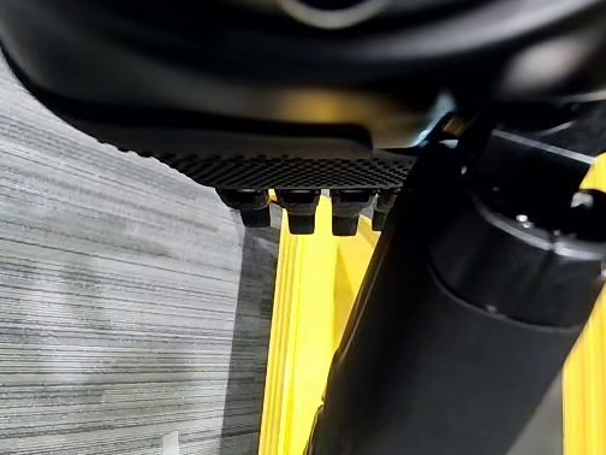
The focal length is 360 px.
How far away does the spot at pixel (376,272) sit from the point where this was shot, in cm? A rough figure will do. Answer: I'd say 7 centimeters.
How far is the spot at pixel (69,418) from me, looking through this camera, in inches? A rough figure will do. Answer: 20 inches or so.
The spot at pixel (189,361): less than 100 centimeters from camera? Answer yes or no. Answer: yes
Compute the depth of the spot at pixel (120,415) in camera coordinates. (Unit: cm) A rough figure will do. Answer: 55 centimeters from the camera.
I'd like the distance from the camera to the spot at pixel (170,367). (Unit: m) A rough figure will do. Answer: 0.60 meters.
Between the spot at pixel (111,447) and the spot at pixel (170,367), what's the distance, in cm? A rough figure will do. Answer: Looks like 13 centimeters.
